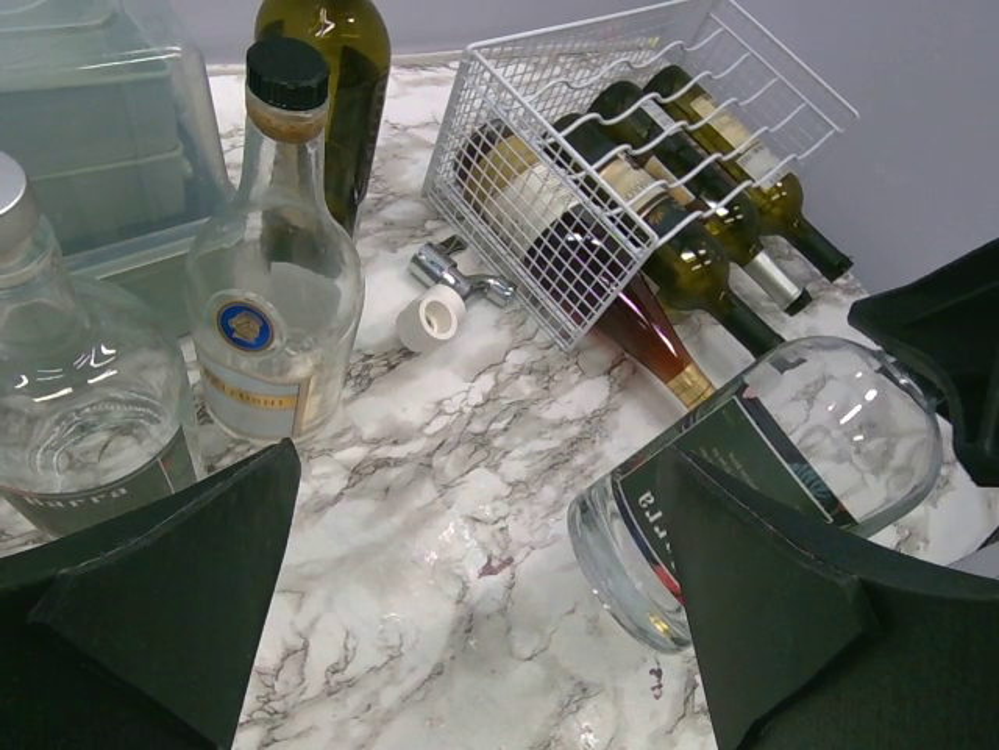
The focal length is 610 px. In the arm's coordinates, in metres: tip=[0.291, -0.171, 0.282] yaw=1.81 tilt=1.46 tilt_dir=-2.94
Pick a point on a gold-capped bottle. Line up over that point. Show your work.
Gold-capped bottle: at (664, 342)
Going straight down, the gripper lands at: (352, 647)
Gap right in the image ≈ 0.211 m
Gap up in the image ≈ 0.233 m
Image right, in the arm's axes = (cos(yaw), sin(yaw)) = (cos(1.81), sin(1.81)) = (-0.237, 0.972)
Image up, in the arm's axes = (-sin(yaw), cos(yaw)) = (-0.972, -0.237)
Move = gap right · image right + gap up · image up = 0.211 · (-0.237, 0.972) + 0.233 · (-0.972, -0.237) = (-0.276, 0.150) m
Goal = tip + move = (0.291, -0.171) + (-0.276, 0.150) = (0.015, -0.021) m
Length of the move = √((-0.276)² + 0.150²) = 0.314 m
Lined up before the move (within 0.02 m)? 0.314 ≥ 0.02, so no
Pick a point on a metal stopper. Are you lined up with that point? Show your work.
Metal stopper: at (439, 266)
Going straight down, the gripper lands at: (352, 647)
Gap right in the image ≈ 0.028 m
Gap up in the image ≈ 0.282 m
Image right, in the arm's axes = (cos(yaw), sin(yaw)) = (cos(1.81), sin(1.81)) = (-0.237, 0.972)
Image up, in the arm's axes = (-sin(yaw), cos(yaw)) = (-0.972, -0.237)
Move = gap right · image right + gap up · image up = 0.028 · (-0.237, 0.972) + 0.282 · (-0.972, -0.237) = (-0.281, -0.040) m
Goal = tip + move = (0.291, -0.171) + (-0.281, -0.040) = (0.010, -0.211) m
Length of the move = √((-0.281)² + (-0.040)²) = 0.284 m
Lined up (within 0.02 m)? 0.284 ≥ 0.02, so no
